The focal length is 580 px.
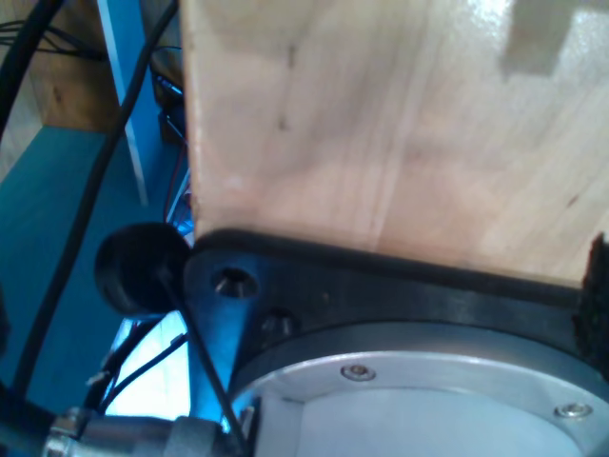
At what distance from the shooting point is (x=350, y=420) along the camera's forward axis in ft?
0.46

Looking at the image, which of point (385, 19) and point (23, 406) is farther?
point (23, 406)

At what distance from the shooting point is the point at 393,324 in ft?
0.45

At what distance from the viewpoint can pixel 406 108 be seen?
9.9 centimetres

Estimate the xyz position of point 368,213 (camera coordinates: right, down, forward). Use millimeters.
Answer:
(13, -4, 117)

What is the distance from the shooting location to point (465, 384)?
14.1 cm

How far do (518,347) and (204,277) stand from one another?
0.241 feet

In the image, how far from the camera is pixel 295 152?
0.11 metres

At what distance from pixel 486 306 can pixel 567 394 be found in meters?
0.04

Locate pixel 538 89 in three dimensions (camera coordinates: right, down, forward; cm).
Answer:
(3.8, -2.3, 9.4)

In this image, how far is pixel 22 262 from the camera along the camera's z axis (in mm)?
823

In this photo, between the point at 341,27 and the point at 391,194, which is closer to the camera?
the point at 341,27

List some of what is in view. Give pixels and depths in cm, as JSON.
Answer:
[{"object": "pale wooden board", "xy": [400, 125], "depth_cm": 10.2}]

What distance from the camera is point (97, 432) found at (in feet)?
0.49

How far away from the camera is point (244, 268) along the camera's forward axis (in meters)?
0.13

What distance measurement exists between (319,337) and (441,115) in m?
0.07

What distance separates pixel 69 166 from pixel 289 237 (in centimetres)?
88.4

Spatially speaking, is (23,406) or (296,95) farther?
(23,406)
